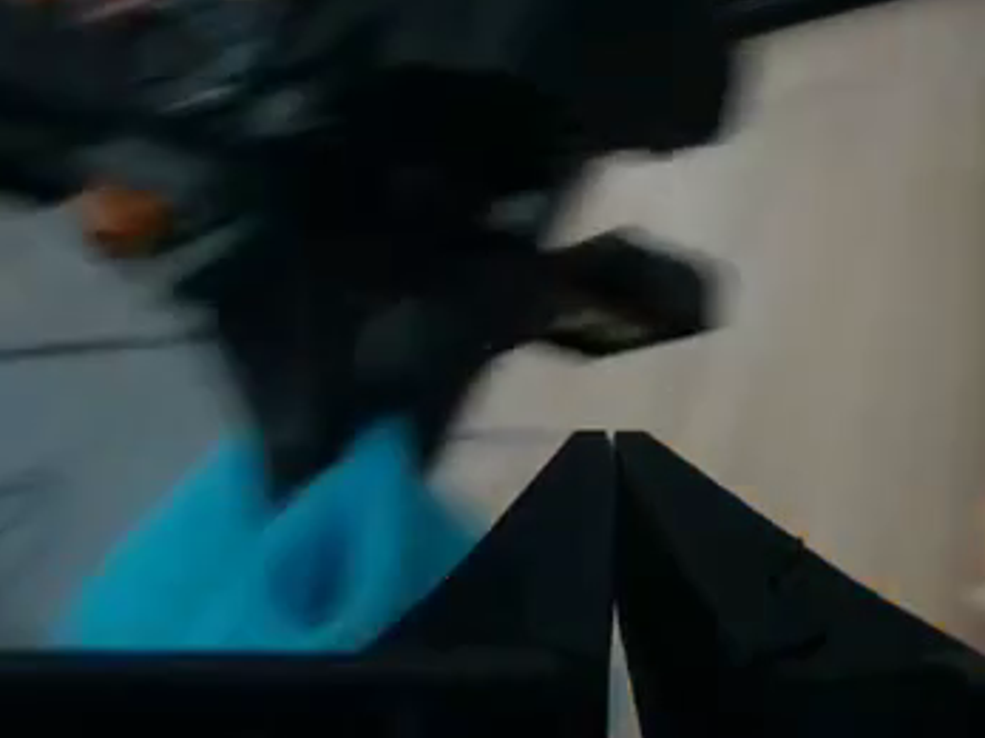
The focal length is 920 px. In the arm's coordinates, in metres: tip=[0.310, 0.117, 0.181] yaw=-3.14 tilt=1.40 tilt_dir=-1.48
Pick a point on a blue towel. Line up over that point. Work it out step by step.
Blue towel: pixel (268, 571)
Spot straight below the gripper: below the picture
Error right in the picture ≈ -0.078 m
Error up in the picture ≈ 0.036 m
Picture right, in the arm's axes = (cos(yaw), sin(yaw)) = (cos(-3.14), sin(-3.14)) = (-1.000, -0.002)
Picture up, in the arm's axes = (-sin(yaw), cos(yaw)) = (0.002, -1.000)
Move = error right * picture right + error up * picture up = -0.078 * (-1.000, -0.002) + 0.036 * (0.002, -1.000) = (0.078, -0.036) m
Target = tip + move = (0.310, 0.117) + (0.078, -0.036) = (0.388, 0.081) m
Distance to move = sqrt(0.078^2 + (-0.036)^2) = 0.086 m
Lined up already (within 0.02 m)? 0.086 >= 0.02, so no
